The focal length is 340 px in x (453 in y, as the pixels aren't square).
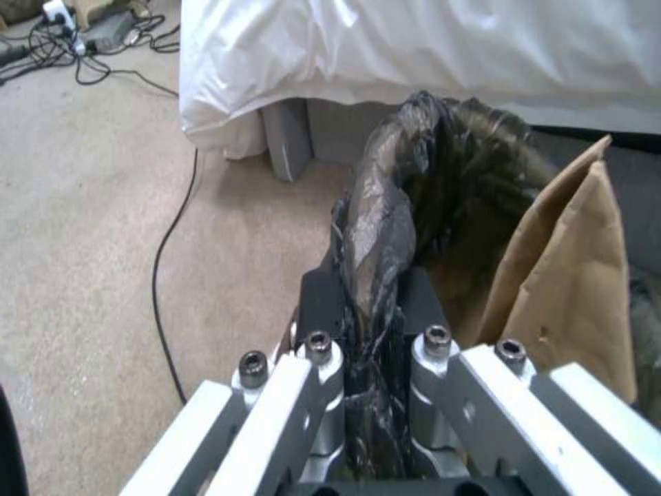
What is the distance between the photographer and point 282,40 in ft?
2.001

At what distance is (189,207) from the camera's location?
86.1 centimetres

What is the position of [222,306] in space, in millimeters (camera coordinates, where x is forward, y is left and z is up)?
(674, 214, -80)

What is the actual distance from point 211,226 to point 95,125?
2.267 feet

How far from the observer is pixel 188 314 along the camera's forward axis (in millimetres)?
674

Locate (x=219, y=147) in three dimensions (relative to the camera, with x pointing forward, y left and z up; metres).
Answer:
(0.835, 0.272, 0.198)

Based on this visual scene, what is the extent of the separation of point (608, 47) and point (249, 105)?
57.5cm

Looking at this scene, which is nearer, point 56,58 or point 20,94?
point 20,94

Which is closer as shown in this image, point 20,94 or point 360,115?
point 360,115

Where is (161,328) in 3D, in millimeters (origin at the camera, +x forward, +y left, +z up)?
(658, 329, -110)

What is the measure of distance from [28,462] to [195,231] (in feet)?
1.408

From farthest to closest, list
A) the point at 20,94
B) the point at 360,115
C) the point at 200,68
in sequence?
the point at 20,94, the point at 360,115, the point at 200,68

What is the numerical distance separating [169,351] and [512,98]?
65.7cm

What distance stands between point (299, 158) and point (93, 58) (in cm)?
127.0

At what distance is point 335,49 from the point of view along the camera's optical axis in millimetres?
568

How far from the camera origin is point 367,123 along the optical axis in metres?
0.786

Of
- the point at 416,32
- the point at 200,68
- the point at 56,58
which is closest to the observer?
the point at 416,32

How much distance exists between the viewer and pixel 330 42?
56.8cm

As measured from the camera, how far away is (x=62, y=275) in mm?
767

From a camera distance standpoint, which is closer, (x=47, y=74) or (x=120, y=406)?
(x=120, y=406)

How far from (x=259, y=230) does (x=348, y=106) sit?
297mm

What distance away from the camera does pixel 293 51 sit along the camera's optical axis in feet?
2.027

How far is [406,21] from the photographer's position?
0.483m
